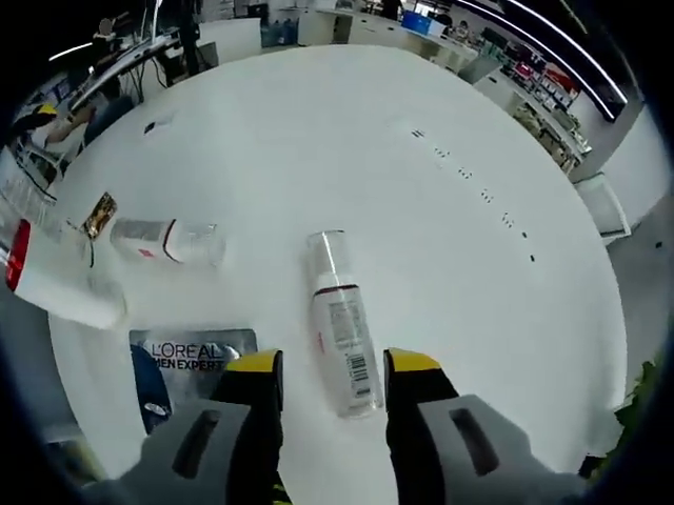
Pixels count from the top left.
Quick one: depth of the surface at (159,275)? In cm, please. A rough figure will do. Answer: 14 centimetres.
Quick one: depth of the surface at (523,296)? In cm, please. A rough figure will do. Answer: 17 centimetres.
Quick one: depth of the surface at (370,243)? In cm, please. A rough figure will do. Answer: 17 centimetres.
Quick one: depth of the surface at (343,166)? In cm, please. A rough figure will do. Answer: 21 centimetres.
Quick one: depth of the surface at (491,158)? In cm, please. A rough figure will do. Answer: 27 centimetres.
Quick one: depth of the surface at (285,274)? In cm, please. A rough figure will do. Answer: 16 centimetres.
